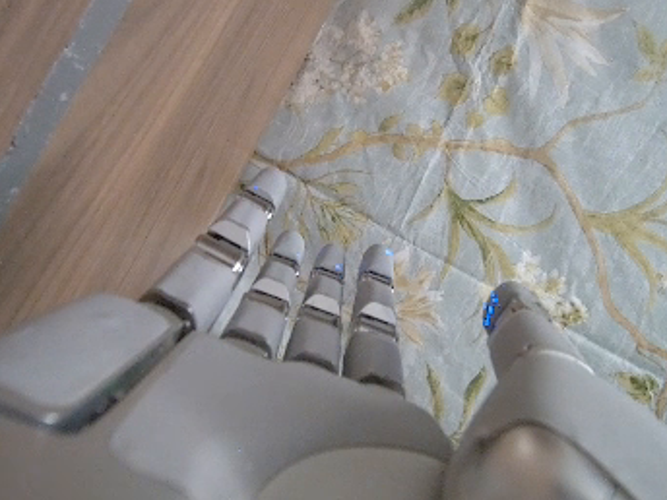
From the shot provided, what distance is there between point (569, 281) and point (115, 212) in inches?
15.89

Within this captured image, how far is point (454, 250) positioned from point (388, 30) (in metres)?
0.23

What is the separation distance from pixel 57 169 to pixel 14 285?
0.203ft

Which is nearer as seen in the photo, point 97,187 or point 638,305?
point 97,187

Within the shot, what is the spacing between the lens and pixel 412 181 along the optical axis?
0.44 meters

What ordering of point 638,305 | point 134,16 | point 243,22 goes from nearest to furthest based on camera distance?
1. point 134,16
2. point 243,22
3. point 638,305

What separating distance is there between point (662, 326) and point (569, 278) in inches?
3.86

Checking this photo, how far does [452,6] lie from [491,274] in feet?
0.86

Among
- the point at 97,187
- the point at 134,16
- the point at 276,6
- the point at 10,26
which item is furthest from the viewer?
the point at 276,6

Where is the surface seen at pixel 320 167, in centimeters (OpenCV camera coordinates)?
(-1.3, -7.9, 45.4)

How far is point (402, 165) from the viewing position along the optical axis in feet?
1.46

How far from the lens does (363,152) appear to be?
0.45m

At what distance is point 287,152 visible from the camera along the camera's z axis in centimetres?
46.0

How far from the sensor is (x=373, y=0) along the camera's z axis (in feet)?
1.55

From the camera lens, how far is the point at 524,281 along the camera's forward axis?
0.43 meters

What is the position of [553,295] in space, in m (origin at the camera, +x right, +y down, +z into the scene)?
(0.220, 0.043, 0.424)

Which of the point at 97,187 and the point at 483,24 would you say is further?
the point at 483,24

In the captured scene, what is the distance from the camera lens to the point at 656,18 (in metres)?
0.42

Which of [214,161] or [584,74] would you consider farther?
[584,74]

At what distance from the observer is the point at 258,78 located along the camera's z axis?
39.2 cm

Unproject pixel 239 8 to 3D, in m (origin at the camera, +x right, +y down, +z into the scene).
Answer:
(-0.066, -0.157, 0.311)

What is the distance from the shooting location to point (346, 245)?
1.457ft

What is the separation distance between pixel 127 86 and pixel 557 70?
0.40 meters
